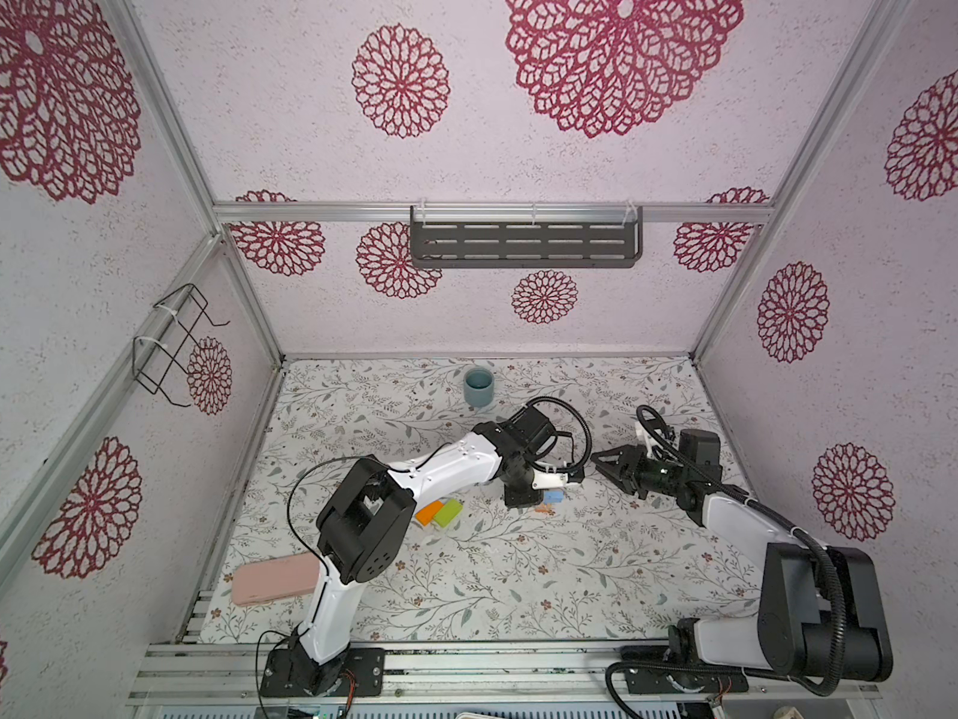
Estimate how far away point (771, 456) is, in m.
1.00
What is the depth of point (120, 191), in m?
0.72
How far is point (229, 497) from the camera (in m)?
1.02
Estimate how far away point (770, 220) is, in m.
0.95
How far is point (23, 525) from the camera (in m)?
0.53
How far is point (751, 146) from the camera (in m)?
0.87
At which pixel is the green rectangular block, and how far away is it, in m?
(450, 509), 0.953 m
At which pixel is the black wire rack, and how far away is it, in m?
(157, 356), 0.763 m
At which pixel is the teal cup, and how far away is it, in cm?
(479, 387), 109.2 cm
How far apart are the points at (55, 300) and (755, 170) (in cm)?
122.4
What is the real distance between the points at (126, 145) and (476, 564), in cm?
95.0
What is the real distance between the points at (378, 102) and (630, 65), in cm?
44.6
